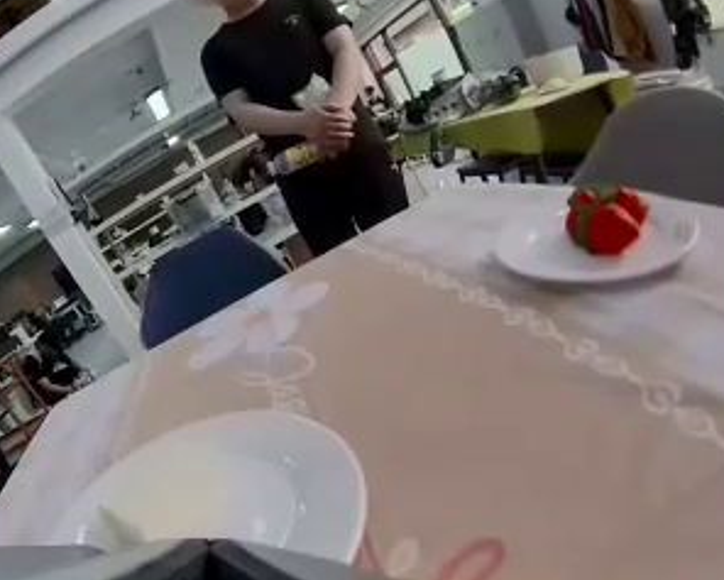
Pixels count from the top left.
**Question:** Assess if pixel (x=431, y=307) is at a larger distance from the camera than the plate at pixel (x=231, y=485). True or false?
**Answer:** True.

**Question:** Is there a person in view? True or false?
**Answer:** True.

